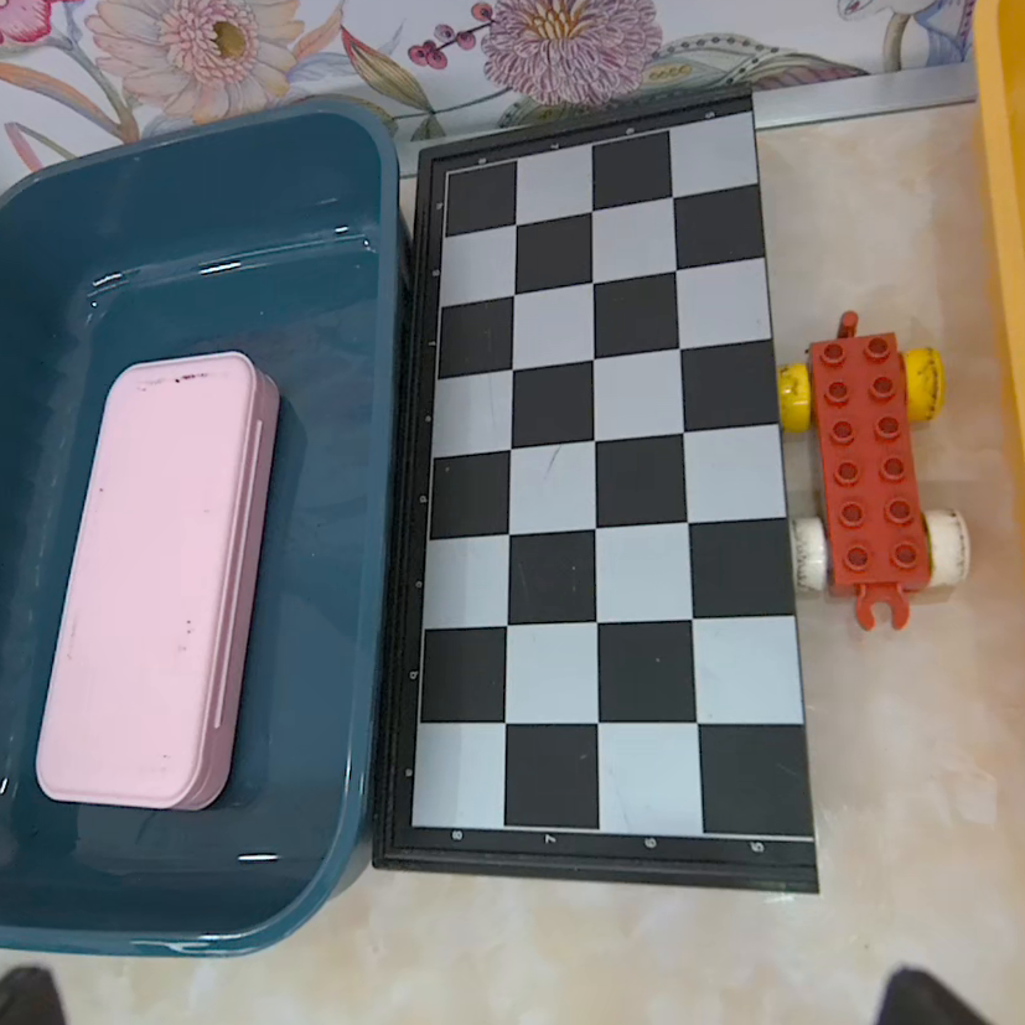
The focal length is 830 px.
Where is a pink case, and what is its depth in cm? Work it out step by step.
Pixel: (164, 573)
Edge pixels: (126, 804), (189, 360)
Size in the image = √((189 - 126)² + (804 - 360)²) = 448 px
Physical size ≈ 19.7 cm
Depth = focal length × physical size / size in the image = 830 × 19.7 / 448 = 36.5 cm
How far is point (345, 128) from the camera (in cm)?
39.3
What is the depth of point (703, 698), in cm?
29.9
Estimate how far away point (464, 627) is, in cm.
33.5
